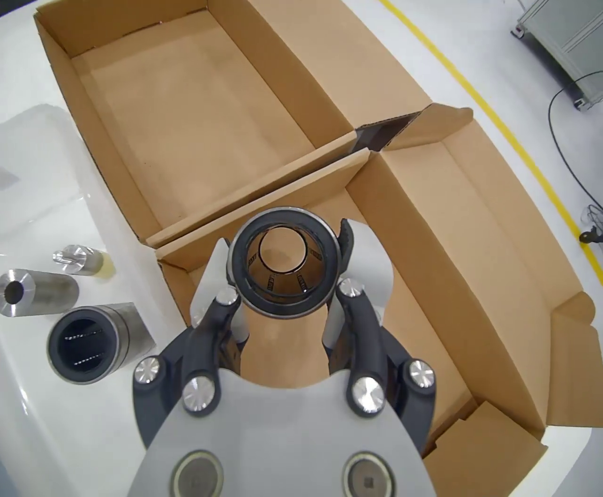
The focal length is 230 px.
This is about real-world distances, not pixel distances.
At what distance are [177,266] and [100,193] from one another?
0.081 m

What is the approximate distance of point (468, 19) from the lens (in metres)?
1.589

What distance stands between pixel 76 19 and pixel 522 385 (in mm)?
620

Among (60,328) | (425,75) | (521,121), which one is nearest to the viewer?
(60,328)

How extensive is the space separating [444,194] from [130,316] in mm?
333

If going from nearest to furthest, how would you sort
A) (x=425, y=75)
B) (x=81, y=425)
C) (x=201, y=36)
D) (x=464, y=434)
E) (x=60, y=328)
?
1. (x=60, y=328)
2. (x=81, y=425)
3. (x=464, y=434)
4. (x=201, y=36)
5. (x=425, y=75)

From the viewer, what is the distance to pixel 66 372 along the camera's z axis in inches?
5.43

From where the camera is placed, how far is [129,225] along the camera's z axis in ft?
0.527

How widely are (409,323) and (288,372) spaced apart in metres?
0.143

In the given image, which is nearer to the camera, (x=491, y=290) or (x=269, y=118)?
(x=491, y=290)

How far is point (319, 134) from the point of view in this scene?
262mm

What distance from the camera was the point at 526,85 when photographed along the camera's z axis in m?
1.516

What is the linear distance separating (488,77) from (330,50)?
6.303 ft

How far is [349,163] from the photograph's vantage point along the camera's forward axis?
0.211m

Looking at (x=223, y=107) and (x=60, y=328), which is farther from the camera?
(x=223, y=107)

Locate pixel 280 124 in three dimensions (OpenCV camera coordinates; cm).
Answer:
(-1.8, -14.6, 28.2)

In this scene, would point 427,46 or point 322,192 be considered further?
point 427,46

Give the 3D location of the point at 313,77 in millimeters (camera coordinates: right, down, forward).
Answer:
(19, -166, 225)

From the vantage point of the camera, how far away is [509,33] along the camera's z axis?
1714 mm

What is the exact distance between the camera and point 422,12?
4.751 ft

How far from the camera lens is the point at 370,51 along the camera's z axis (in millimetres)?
355

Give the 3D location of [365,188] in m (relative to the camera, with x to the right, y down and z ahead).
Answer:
(0.078, -0.058, 0.250)

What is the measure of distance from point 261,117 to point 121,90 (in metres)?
0.174
